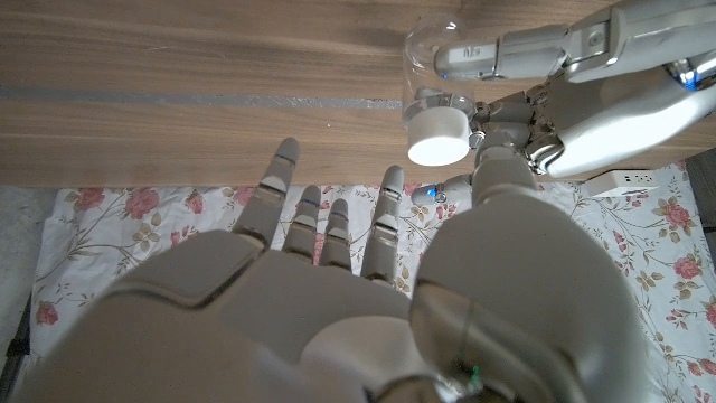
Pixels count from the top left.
Q1. Which one is less deep in the scene, point x=647, y=225 or point x=188, y=136?
A1. point x=188, y=136

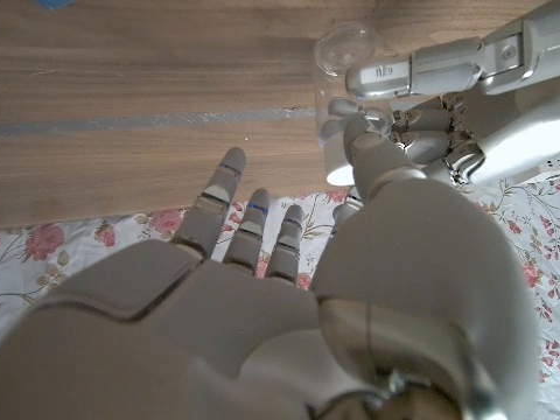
Q2. Which one is less deep in the scene, point x=202, y=51 or point x=102, y=237?
A2. point x=202, y=51

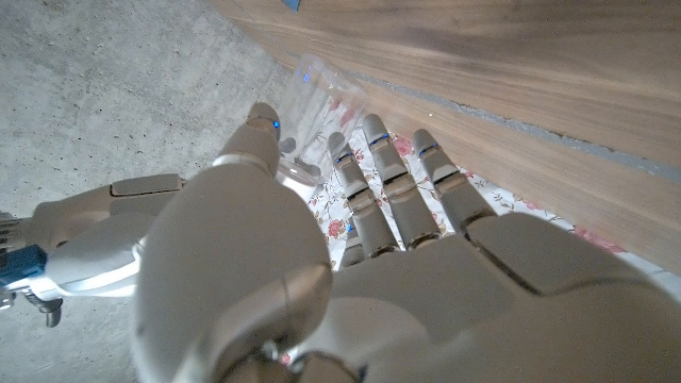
Q3. Which one is less deep in the scene, point x=593, y=38 or point x=537, y=128?
A3. point x=593, y=38

